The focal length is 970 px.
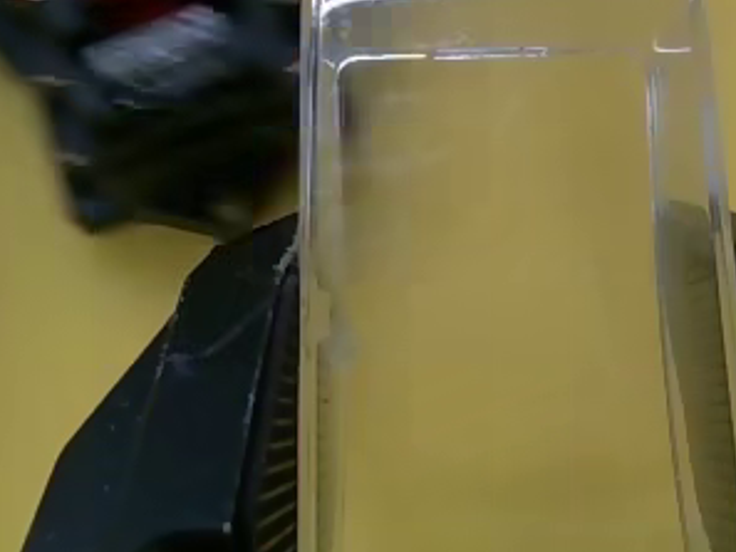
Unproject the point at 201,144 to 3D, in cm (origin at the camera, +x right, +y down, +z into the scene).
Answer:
(-2.6, -2.1, 15.3)

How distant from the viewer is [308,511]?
0.257 feet

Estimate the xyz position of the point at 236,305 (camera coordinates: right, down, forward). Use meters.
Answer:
(-0.010, 0.002, 0.076)

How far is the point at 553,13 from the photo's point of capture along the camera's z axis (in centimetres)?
9.6

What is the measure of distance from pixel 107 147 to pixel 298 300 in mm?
82

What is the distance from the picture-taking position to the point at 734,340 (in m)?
0.08

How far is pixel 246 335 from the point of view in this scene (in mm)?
73

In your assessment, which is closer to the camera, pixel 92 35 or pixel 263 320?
pixel 263 320

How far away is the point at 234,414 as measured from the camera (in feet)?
0.22

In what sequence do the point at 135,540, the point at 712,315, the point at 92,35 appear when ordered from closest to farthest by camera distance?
the point at 135,540
the point at 712,315
the point at 92,35

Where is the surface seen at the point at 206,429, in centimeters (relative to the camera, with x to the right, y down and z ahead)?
(-1.1, 1.0, 6.7)

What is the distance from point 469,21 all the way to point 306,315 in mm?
37

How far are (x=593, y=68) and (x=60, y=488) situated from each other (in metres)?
0.06

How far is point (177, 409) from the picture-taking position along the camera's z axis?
0.07 meters

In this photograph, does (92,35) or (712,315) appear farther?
(92,35)

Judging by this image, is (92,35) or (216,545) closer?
(216,545)

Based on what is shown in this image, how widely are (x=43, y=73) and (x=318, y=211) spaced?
0.269 ft

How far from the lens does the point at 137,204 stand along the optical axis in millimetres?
156

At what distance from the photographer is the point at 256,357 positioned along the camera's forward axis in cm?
7.1

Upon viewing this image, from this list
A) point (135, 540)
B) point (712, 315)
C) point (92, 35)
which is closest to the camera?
point (135, 540)

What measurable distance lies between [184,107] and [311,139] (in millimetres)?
63

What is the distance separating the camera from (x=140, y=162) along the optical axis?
0.15 meters
